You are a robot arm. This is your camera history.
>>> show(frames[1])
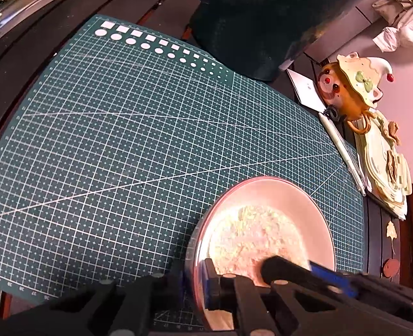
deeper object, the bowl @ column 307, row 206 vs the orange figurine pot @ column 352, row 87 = The orange figurine pot
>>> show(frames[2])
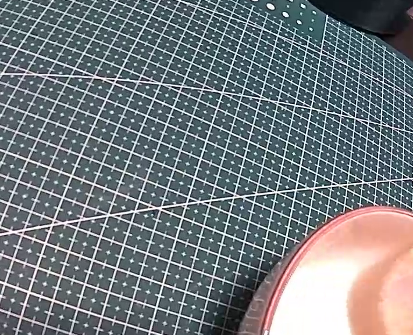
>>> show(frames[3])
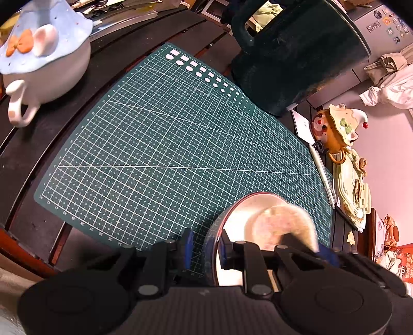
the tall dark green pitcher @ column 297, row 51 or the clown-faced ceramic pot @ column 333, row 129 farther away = The clown-faced ceramic pot
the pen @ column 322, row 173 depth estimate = 34.4 centimetres
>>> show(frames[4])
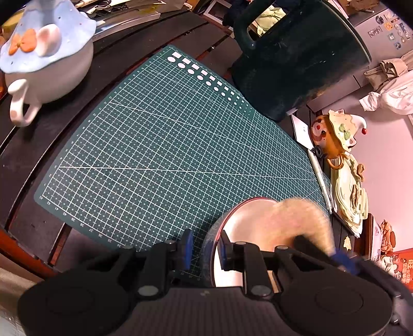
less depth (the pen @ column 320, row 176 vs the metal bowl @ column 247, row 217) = The metal bowl
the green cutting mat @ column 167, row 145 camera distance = 20.9 centimetres
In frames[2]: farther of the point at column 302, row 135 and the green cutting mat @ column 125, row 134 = The point at column 302, row 135
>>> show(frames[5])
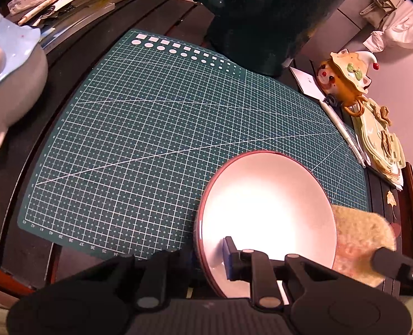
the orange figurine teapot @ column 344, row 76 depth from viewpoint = 29.2 centimetres
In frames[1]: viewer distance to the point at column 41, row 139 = 15.5 centimetres
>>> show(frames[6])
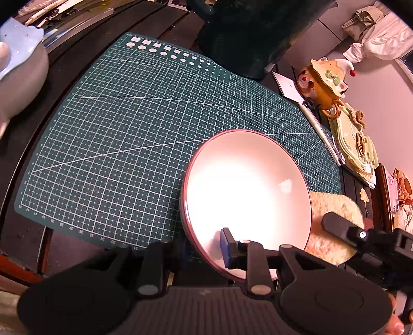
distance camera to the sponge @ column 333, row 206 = 14.2 centimetres
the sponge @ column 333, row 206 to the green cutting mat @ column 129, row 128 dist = 21.0 centimetres
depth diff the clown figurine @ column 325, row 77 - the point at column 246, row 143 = 13.2 centimetres
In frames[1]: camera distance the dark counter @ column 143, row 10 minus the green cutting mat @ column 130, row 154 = 8.5 centimetres
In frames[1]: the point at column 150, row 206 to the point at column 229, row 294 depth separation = 8.5 centimetres
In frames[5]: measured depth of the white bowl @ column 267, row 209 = 14.9 centimetres
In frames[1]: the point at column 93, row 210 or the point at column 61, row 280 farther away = The point at column 93, row 210
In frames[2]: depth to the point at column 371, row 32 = 29.3 centimetres
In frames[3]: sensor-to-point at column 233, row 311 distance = 4.9 centimetres
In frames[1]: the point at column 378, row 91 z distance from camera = 30.5 centimetres
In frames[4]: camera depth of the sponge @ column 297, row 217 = 15.8 centimetres
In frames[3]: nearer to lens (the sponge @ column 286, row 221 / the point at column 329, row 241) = The sponge @ column 286, row 221
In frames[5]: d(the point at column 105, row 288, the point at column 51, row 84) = 23.7 centimetres
